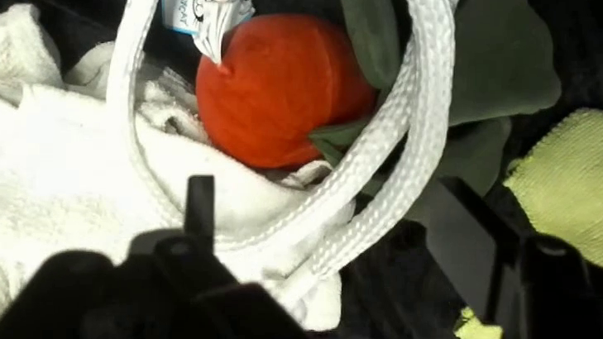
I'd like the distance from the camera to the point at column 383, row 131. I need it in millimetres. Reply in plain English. The camera is separated from the point at column 383, row 131 by 243 mm.
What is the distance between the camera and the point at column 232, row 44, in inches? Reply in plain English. Looking through the camera, the point at column 232, row 44 is about 10.1 in away.
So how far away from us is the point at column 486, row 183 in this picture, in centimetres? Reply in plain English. From where the picture was taken, the point at column 486, row 183 is about 31.5 cm away.
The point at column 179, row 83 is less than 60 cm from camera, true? Yep
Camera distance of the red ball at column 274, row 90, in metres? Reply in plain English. The red ball at column 274, row 90 is at a depth of 0.251 m.
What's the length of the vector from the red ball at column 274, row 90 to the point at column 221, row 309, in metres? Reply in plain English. From the red ball at column 274, row 90 to the point at column 221, row 309 it is 0.164 m.
